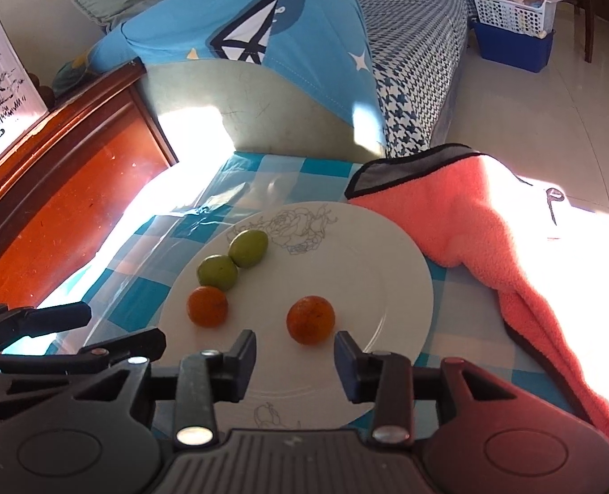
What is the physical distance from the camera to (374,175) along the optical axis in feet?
1.063

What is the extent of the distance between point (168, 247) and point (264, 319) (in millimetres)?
159

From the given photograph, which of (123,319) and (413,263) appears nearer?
(413,263)

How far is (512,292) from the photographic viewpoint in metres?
0.178

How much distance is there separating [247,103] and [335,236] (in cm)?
20.2

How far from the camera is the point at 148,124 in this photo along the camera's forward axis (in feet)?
1.417

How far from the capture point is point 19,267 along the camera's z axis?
0.283 meters

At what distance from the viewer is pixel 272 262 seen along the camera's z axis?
276 mm

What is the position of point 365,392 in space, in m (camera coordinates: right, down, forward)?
(0.019, 0.043, 0.091)

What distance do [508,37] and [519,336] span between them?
161.9 cm

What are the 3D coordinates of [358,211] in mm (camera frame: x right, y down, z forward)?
(46, -30, 278)

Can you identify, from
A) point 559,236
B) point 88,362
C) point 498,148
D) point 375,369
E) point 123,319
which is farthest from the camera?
point 498,148

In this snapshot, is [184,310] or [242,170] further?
[242,170]

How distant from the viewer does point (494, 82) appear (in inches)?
44.77

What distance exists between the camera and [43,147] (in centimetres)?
27.8

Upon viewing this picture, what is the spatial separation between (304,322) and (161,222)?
0.257 metres

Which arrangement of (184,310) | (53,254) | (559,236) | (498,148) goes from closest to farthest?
(559,236) → (184,310) → (53,254) → (498,148)

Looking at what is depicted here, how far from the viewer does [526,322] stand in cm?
17.1

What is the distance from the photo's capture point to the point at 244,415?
178mm

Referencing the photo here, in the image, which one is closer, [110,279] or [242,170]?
[110,279]

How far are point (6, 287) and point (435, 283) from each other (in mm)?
442

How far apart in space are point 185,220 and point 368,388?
323 mm

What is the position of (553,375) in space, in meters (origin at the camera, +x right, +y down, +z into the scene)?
(0.154, 0.076, 0.150)
